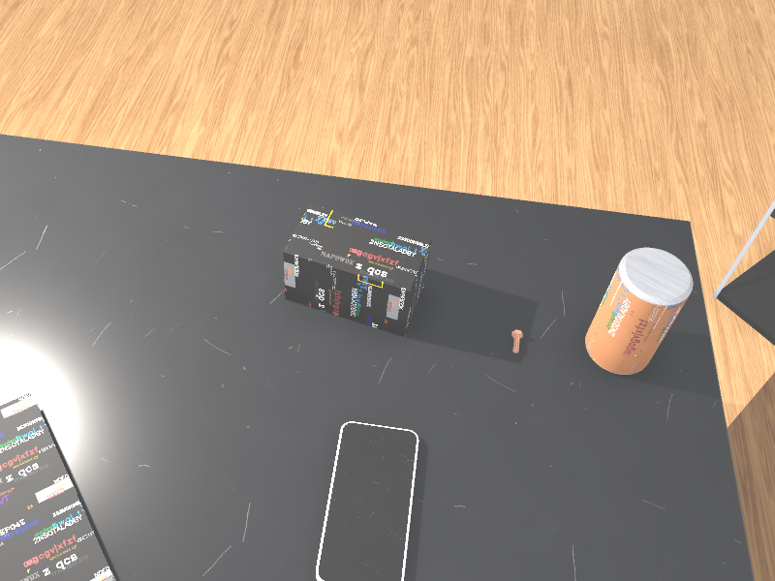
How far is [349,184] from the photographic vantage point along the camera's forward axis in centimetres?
92.5

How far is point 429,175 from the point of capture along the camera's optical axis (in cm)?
205.3

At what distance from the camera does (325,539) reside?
2.164 ft

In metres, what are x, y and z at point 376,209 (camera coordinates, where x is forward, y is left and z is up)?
(0.904, 0.013, 0.091)

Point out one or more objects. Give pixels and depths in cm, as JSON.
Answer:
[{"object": "can", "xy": [637, 310], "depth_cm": 71.1}]

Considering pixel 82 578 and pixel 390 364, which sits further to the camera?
pixel 390 364

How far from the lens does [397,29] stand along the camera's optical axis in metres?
2.433

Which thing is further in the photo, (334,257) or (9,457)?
(334,257)

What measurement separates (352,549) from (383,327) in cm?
22.6

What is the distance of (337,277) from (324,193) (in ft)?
0.602

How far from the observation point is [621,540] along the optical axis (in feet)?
2.251

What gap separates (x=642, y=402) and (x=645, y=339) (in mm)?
72

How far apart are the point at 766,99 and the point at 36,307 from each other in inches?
87.17

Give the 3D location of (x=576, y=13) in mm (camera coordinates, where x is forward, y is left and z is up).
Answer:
(2559, -603, 883)

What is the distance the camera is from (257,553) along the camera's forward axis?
2.155 ft

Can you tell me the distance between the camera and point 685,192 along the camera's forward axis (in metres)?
2.085

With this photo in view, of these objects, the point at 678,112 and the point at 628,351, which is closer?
the point at 628,351

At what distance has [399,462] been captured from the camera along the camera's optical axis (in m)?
0.707
